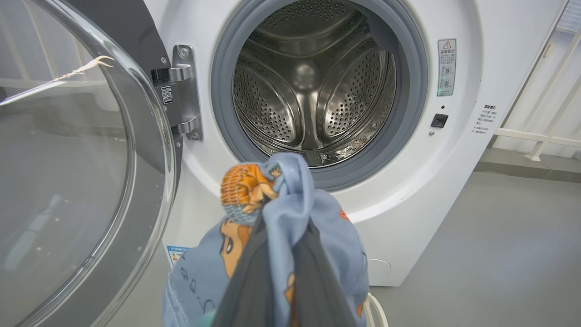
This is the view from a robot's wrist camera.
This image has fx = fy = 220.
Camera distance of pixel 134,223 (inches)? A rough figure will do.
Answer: Roughly 8 in.
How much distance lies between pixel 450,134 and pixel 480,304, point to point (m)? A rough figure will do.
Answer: 0.54 m
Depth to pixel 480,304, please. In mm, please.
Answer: The depth is 563 mm.
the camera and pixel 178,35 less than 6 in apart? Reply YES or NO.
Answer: NO
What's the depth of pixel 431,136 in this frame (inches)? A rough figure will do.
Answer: Close to 15 in.
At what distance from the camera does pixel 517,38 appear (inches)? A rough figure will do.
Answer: The depth is 11 in.
